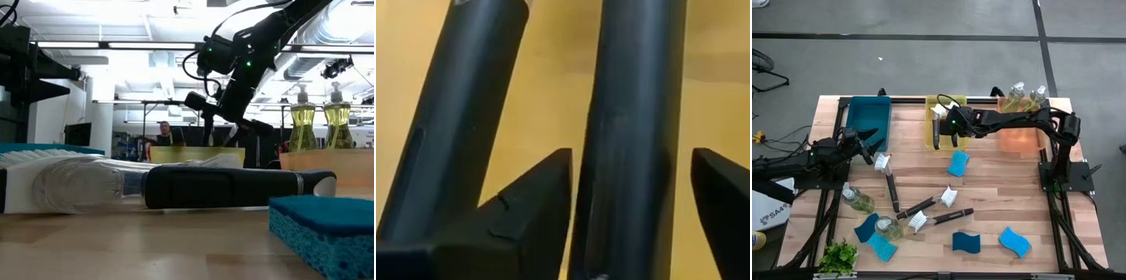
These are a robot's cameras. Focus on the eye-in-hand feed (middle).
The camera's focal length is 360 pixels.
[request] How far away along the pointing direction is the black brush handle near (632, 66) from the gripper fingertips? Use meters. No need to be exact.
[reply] 0.01 m.
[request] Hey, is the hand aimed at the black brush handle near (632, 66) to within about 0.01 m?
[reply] No.
